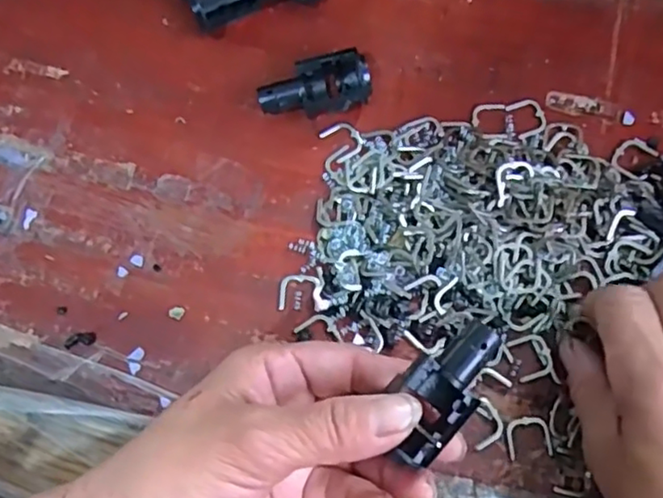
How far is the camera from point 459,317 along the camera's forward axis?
28.2cm

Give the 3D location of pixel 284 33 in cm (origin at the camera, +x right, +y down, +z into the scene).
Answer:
(-2.5, -11.3, 33.5)

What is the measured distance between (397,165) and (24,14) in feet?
0.713

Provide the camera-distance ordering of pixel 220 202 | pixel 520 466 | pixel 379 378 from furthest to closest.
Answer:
1. pixel 220 202
2. pixel 520 466
3. pixel 379 378

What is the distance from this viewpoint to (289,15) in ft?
1.102

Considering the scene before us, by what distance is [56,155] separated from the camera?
1.032 ft

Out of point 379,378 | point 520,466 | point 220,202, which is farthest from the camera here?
point 220,202

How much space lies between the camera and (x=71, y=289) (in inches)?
11.61

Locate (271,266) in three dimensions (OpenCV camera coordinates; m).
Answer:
(-0.028, 0.008, 0.296)

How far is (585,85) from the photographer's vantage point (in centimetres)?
31.7

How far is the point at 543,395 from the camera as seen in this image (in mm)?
275

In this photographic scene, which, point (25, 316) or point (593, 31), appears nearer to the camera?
point (25, 316)

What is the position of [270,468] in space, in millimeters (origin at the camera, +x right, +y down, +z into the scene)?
(-18, 65, 188)

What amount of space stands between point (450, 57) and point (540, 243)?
107mm

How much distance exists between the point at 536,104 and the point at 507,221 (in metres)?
0.066

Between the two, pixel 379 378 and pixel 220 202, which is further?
pixel 220 202

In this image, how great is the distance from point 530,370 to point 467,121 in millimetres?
122

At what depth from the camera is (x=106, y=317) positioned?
29.1 centimetres

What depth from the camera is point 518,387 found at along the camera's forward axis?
0.276m

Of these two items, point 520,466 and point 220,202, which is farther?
point 220,202

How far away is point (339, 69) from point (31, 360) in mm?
196

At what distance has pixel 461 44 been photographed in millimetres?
326

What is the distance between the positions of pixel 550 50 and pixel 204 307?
0.215 m
